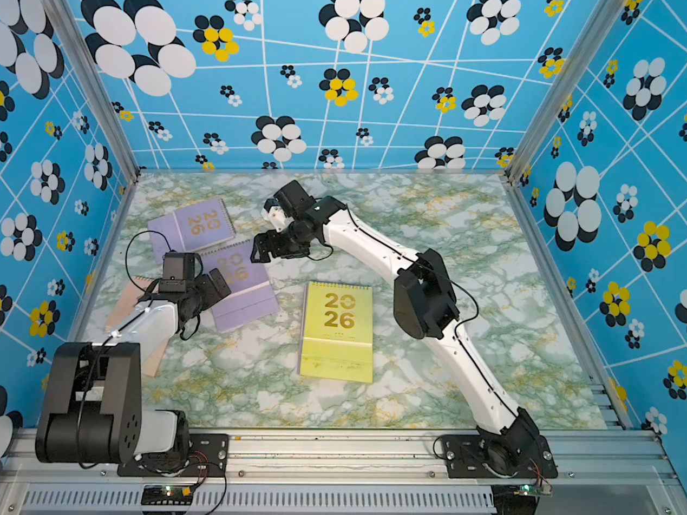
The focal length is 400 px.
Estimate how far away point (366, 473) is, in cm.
74.2
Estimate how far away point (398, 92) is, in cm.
107.0
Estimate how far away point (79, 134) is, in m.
1.00
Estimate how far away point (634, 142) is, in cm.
82.6
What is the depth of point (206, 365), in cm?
86.5
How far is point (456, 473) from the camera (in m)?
0.73
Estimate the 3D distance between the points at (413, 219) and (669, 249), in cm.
52.7
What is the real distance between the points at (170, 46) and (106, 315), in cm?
65.6
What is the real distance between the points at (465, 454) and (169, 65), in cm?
106.4
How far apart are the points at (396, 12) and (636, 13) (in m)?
0.48
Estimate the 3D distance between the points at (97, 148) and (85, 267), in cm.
32.0
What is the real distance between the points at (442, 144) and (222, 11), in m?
0.71
